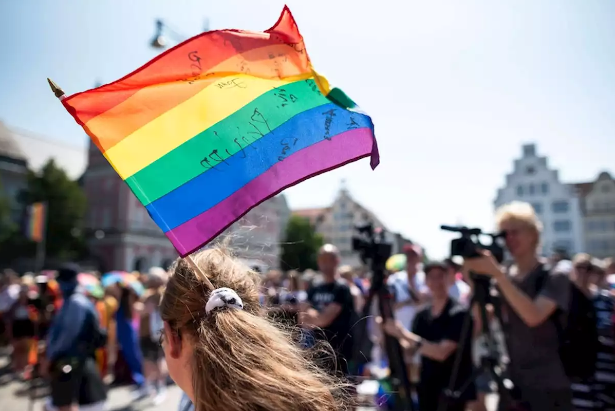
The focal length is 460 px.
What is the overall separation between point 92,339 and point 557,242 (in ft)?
156

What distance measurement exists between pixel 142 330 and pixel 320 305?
14.0 feet

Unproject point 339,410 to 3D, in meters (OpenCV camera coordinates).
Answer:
(0.09, 0.58, 1.29)

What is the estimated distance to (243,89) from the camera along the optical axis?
1.76 meters

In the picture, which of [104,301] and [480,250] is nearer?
[480,250]

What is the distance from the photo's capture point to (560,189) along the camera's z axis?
1778 inches

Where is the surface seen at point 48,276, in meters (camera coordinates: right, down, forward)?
(-5.62, 1.53, 9.85)

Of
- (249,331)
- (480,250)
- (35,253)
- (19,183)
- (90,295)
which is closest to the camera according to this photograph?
(249,331)

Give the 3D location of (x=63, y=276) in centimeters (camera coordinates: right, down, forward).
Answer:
(-245, 71, 457)

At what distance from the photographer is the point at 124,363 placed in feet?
26.4

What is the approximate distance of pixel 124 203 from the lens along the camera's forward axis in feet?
142

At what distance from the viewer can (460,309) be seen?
3.47 m

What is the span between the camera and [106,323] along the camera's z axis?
27.3ft

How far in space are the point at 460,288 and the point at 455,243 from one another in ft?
14.1

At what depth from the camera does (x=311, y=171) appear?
169 cm

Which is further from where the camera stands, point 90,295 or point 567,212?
point 567,212

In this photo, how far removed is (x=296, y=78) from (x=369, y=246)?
175 cm

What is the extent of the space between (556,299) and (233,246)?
69.5 inches

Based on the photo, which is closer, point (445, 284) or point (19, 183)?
point (445, 284)

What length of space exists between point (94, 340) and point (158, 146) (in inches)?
137

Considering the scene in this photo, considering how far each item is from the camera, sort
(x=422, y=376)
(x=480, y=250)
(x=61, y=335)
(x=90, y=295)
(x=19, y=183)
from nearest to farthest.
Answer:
1. (x=480, y=250)
2. (x=422, y=376)
3. (x=61, y=335)
4. (x=90, y=295)
5. (x=19, y=183)

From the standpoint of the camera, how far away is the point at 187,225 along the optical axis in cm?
142

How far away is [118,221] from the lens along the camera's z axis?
43426 millimetres
